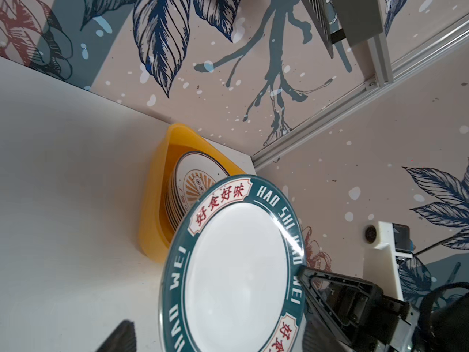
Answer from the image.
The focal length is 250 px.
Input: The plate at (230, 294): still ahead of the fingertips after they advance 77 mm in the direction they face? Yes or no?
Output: yes
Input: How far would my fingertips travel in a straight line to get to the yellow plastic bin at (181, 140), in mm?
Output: About 410 mm.
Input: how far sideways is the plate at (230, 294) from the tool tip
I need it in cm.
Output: It's 1.3 cm right.
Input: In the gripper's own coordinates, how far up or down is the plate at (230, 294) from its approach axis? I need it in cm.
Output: Move 9.0 cm down.
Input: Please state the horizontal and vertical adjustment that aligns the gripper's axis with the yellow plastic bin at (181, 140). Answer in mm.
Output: It's 64 mm left and 47 mm down.
